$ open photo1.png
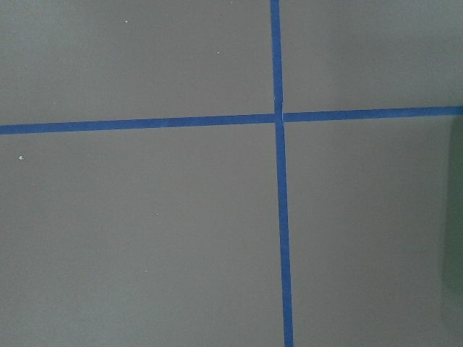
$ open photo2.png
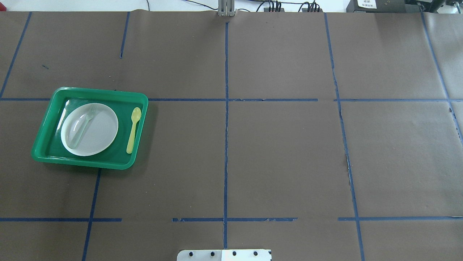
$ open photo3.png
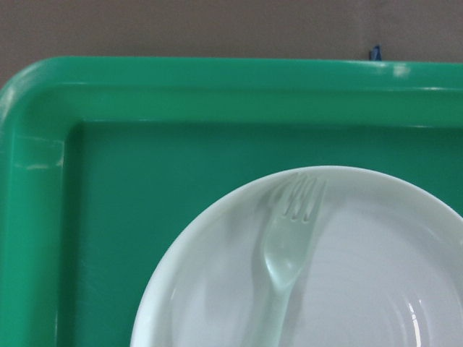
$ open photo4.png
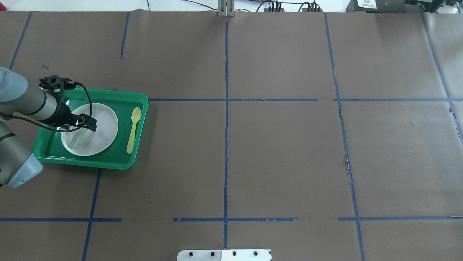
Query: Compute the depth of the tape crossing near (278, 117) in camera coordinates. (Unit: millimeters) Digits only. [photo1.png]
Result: 366
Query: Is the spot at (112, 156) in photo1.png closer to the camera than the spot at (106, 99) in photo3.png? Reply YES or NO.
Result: NO
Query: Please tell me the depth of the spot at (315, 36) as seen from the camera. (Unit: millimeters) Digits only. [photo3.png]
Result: 188
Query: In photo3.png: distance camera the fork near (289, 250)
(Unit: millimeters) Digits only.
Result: 172
